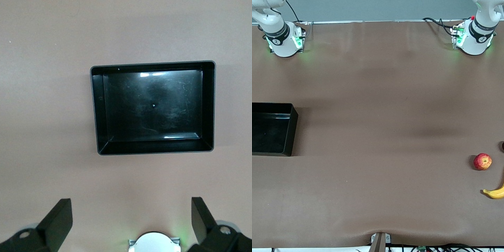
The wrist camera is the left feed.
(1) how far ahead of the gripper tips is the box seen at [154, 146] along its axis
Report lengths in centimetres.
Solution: 43.7 centimetres
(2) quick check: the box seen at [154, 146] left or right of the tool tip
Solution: Right
